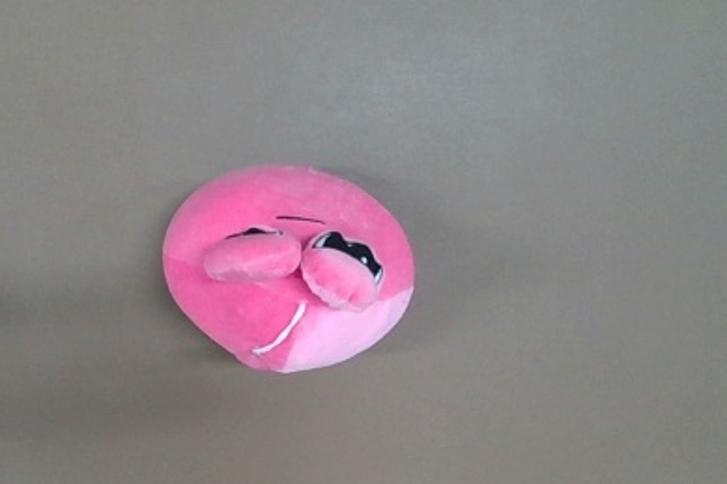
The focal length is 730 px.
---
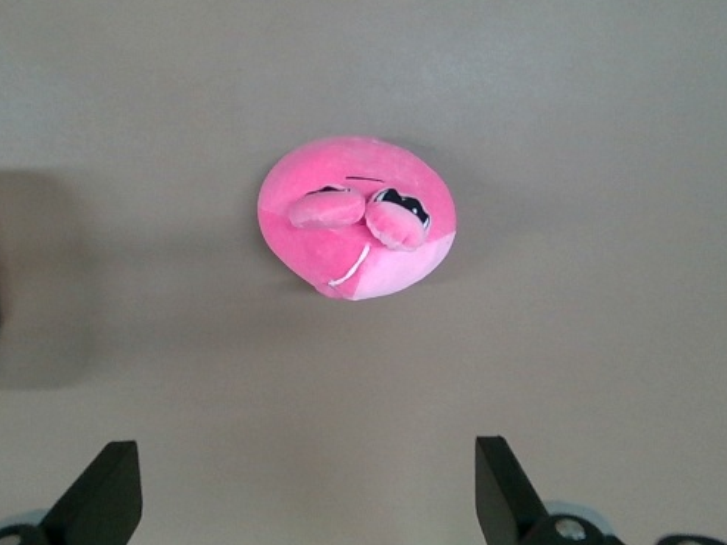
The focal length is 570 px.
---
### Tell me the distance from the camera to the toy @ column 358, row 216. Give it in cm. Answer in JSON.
{"answer_cm": 45.0}

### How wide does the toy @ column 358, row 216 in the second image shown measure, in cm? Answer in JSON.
{"answer_cm": 16.9}

